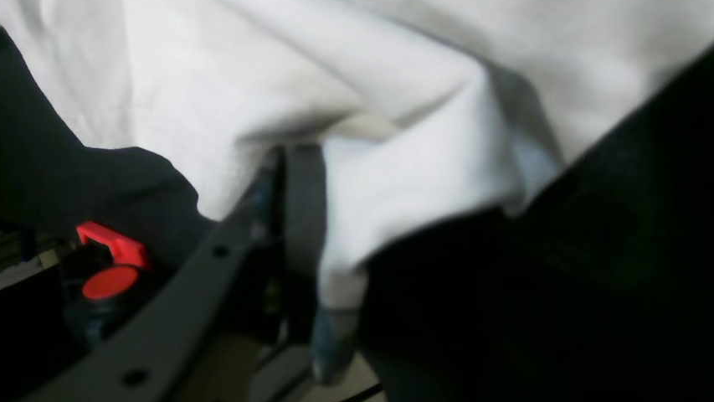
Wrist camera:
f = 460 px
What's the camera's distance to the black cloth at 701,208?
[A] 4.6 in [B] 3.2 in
[B] 3.2 in
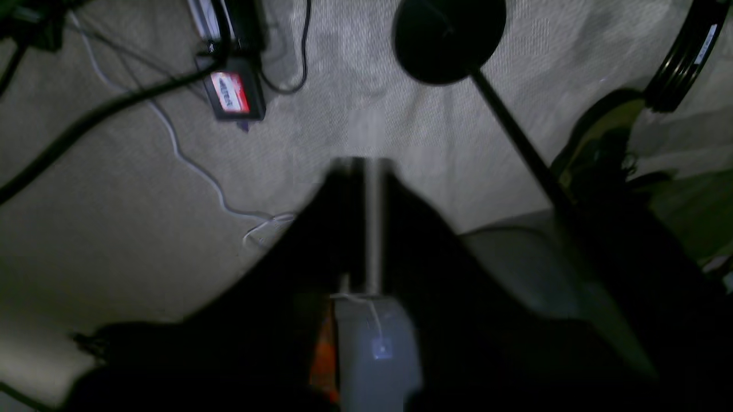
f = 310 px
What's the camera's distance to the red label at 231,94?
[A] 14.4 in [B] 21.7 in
[B] 21.7 in
